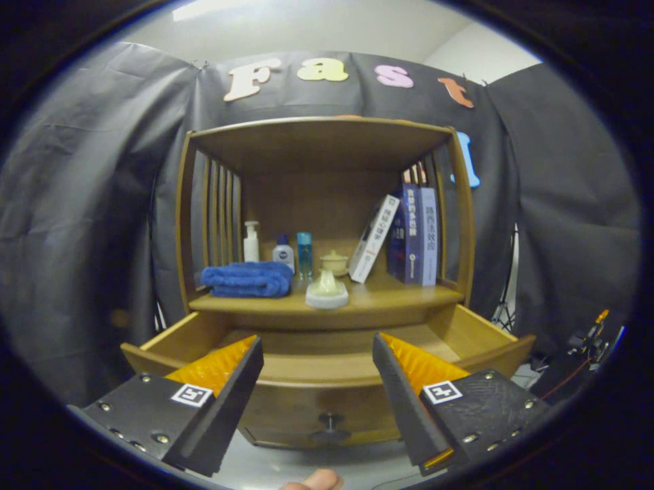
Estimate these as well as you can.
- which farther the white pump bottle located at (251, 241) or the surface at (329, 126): The white pump bottle located at (251, 241)
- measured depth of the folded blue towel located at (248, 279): 40.1cm
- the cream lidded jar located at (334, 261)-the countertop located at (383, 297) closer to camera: The countertop
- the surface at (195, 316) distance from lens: 33.5cm
